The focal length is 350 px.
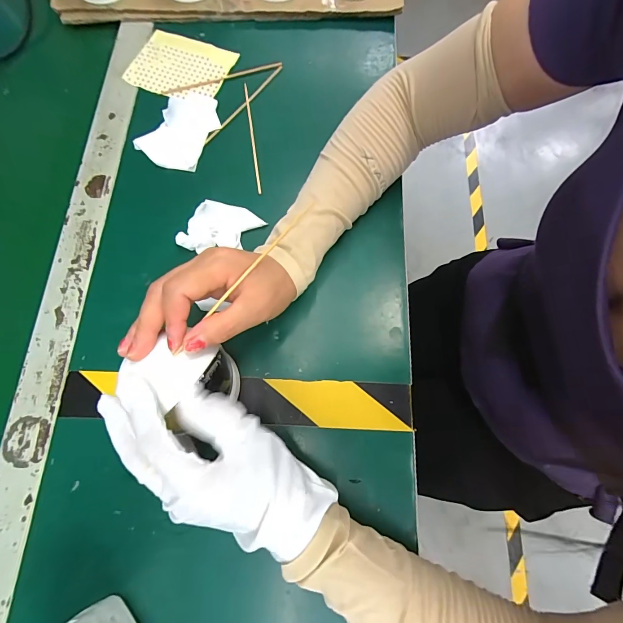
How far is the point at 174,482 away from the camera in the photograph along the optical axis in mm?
200

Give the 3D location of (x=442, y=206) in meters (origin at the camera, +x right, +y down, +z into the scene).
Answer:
(0.468, -0.376, 1.260)

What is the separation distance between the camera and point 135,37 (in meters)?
0.45

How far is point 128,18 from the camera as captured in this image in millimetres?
441

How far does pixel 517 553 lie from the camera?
94.1 centimetres

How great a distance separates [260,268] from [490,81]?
214 millimetres

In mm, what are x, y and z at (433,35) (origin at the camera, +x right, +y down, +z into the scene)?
(783, -1773, 2263)

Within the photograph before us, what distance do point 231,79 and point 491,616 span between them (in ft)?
1.77

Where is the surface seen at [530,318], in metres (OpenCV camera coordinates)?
(0.217, 0.006, 0.348)

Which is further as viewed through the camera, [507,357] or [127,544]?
[507,357]

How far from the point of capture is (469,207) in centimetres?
125.9

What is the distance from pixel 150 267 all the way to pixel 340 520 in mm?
270

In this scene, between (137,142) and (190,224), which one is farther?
(137,142)

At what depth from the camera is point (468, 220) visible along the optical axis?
1.27m

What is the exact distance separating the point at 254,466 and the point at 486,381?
0.30 m

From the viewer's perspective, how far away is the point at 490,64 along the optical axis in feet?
0.82

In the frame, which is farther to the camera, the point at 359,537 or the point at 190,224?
the point at 190,224

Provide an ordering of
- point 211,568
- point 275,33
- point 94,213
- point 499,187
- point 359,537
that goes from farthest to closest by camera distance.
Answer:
point 499,187
point 275,33
point 94,213
point 211,568
point 359,537

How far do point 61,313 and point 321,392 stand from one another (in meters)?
0.25

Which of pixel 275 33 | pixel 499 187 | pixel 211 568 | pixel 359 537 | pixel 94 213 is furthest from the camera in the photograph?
pixel 499 187

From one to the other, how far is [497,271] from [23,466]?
514 millimetres

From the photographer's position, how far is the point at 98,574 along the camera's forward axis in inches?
10.50

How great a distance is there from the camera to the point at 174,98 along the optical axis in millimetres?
401
